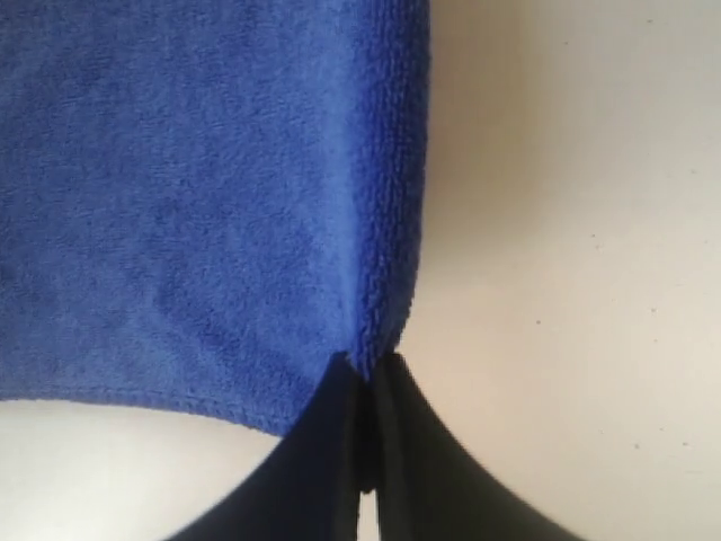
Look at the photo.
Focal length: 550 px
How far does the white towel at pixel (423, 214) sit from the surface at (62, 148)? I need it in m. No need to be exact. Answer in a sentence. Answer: I'd need a view that shows the white towel, and this one doesn't.
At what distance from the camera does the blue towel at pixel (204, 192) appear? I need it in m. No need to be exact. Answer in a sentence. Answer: The distance from the camera to the blue towel at pixel (204, 192) is 0.16 metres.
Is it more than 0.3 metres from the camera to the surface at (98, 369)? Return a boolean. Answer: False
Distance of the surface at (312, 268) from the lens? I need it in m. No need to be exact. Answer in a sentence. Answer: The camera is separated from the surface at (312, 268) by 0.16 metres.
